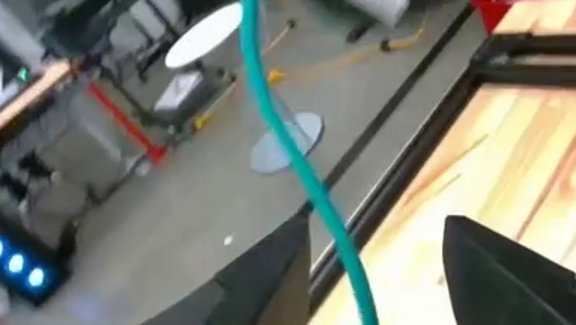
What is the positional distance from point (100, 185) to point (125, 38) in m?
1.669

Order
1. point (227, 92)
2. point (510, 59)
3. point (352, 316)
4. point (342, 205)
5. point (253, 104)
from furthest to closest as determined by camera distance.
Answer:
1. point (227, 92)
2. point (253, 104)
3. point (342, 205)
4. point (510, 59)
5. point (352, 316)

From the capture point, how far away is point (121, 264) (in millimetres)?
2399

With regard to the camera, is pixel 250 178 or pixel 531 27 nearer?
pixel 531 27

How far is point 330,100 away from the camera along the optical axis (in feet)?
8.117

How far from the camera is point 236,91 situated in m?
3.218

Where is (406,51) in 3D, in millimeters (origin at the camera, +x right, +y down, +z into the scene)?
(597, -553, 2393)

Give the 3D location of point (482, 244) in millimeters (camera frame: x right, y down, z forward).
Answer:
(35, 15, 86)

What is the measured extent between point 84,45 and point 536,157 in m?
3.010

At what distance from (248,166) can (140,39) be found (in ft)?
8.029

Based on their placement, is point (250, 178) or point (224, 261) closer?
point (224, 261)

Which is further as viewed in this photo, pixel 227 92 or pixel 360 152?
pixel 227 92

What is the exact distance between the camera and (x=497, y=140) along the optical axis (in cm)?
51.0

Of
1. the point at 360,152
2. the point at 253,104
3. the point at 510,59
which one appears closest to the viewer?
the point at 510,59

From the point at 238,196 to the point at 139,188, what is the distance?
0.891 meters

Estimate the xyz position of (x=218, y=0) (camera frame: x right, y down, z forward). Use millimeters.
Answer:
(-616, -1464, 4450)

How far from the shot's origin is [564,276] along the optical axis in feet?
0.238

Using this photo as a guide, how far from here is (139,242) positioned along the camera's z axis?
245.7 centimetres

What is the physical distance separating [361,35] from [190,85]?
3.919ft

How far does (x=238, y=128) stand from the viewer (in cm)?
279.7

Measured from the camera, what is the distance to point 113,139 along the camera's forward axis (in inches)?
124.27

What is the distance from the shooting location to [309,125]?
239.2 centimetres
